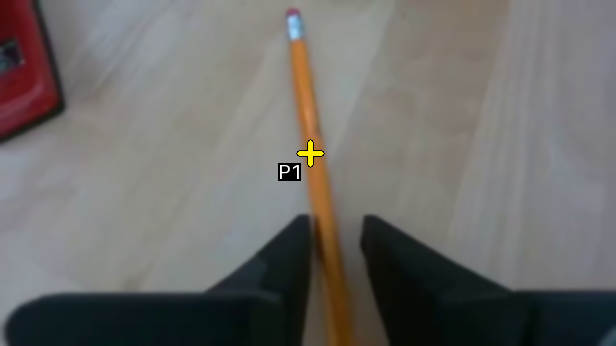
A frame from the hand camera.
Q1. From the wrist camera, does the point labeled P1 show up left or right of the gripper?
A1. left

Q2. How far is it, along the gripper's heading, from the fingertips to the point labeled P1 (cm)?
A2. 1.1

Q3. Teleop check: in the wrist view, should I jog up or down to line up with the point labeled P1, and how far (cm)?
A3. up by 2.5

